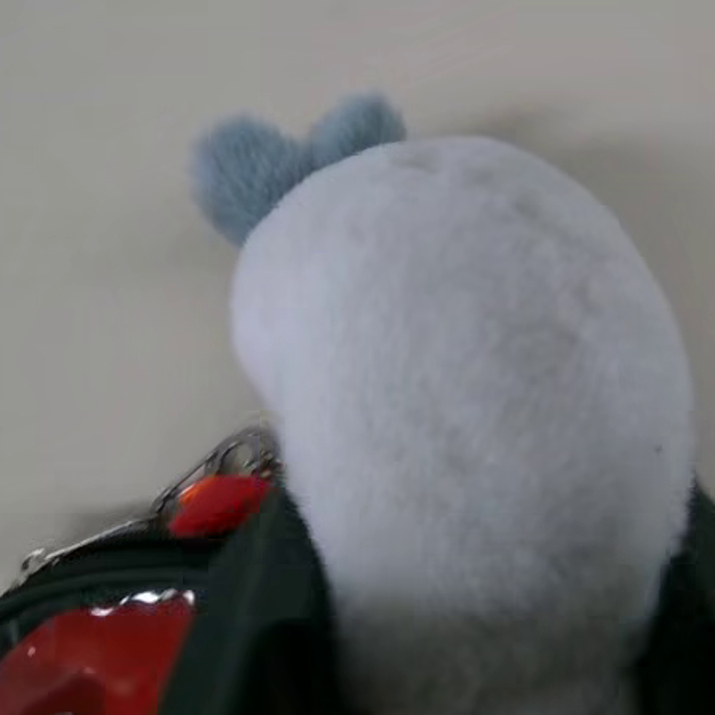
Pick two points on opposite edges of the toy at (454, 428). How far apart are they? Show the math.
True size ≈ 4.5 cm
Edges: (285, 483), (684, 355)
Apparent size = √((684 - 285)² + (483 - 355)²) = 419 px
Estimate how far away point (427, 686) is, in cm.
6.1
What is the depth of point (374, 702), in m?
0.064
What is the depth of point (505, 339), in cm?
5.9
